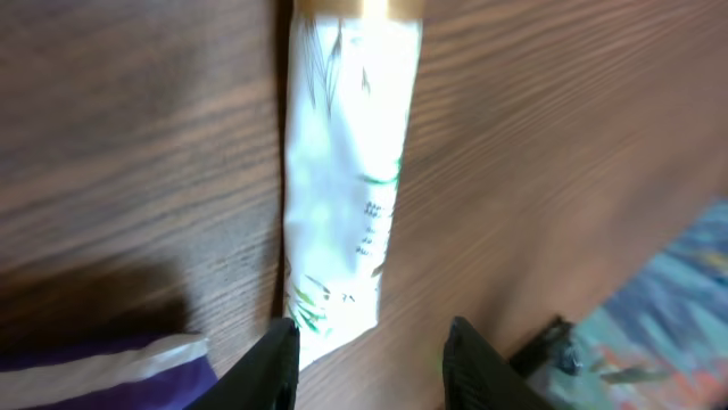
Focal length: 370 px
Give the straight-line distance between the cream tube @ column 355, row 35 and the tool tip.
The cream tube @ column 355, row 35 is 0.096 meters away.
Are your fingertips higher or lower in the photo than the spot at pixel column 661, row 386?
In the photo, the fingertips appear higher than the spot at pixel column 661, row 386.
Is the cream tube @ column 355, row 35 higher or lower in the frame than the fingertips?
In the frame, the cream tube @ column 355, row 35 appears higher than the fingertips.
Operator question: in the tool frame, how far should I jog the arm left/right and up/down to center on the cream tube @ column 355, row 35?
It's 0.003 meters to the left and 0.069 meters up.
